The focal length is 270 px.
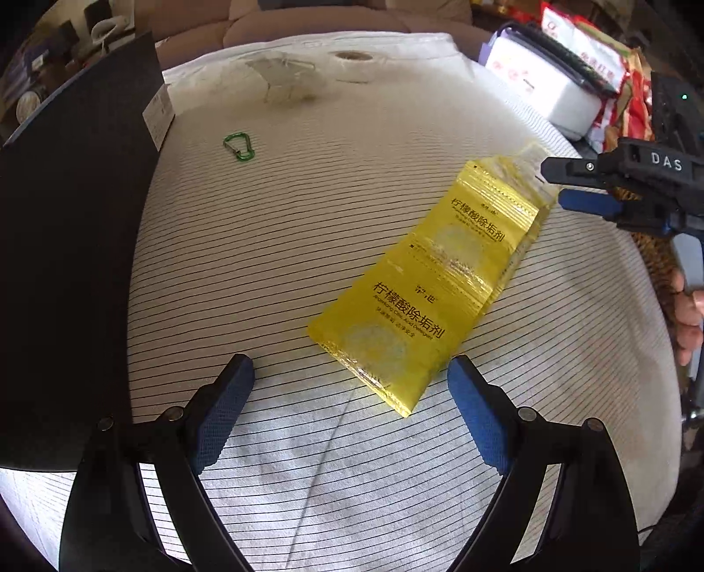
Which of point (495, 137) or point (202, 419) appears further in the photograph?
point (495, 137)

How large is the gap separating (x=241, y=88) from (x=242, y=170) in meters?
0.17

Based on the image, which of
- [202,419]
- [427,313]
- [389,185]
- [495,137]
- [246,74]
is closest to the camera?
[202,419]

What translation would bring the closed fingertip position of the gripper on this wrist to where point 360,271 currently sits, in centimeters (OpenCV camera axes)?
(0.6, -4.2, 1.6)

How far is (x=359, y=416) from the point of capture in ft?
0.37

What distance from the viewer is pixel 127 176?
0.13 meters

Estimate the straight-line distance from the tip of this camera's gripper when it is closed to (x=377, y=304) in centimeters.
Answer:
2.9

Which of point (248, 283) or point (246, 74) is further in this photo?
point (246, 74)

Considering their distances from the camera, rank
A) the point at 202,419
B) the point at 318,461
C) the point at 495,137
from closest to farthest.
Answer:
1. the point at 202,419
2. the point at 318,461
3. the point at 495,137

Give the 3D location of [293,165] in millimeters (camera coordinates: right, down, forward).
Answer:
(-41, -87, 182)

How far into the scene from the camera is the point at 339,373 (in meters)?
0.12

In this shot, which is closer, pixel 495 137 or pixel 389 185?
pixel 389 185

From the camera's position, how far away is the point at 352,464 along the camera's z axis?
10.3cm

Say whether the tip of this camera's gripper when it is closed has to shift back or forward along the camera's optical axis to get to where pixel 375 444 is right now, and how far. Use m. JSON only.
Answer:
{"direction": "back", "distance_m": 0.023}

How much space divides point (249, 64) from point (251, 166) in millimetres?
125

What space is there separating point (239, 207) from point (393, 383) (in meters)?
0.14

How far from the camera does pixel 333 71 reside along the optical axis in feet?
0.83

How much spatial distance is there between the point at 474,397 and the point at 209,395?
94 mm

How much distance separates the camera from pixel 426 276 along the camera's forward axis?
14.0 centimetres

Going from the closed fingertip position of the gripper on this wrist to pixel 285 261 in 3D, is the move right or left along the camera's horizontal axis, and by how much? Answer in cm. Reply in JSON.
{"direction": "left", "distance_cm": 3.5}

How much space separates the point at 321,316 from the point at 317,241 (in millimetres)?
47

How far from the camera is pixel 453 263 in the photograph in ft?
0.47

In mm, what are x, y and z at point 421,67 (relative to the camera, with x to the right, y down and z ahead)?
(109, -328, 304)

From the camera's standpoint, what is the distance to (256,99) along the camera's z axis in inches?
9.09

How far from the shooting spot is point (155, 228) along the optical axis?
0.502ft

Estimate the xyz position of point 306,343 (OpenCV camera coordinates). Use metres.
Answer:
(-0.020, 0.028, 0.127)

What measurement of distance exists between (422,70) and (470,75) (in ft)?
0.29
